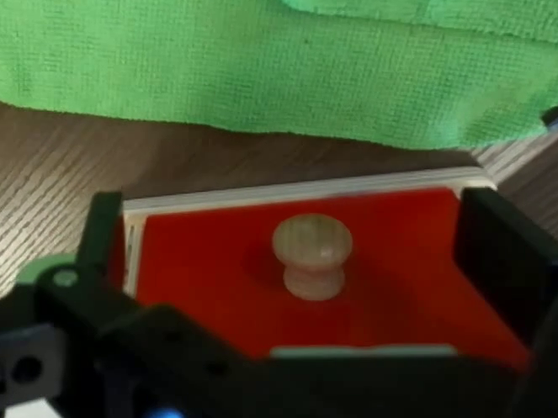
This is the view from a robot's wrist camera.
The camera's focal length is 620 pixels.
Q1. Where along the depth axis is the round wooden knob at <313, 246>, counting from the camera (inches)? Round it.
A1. 7 inches.

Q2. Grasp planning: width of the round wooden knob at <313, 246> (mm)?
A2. 21 millimetres.

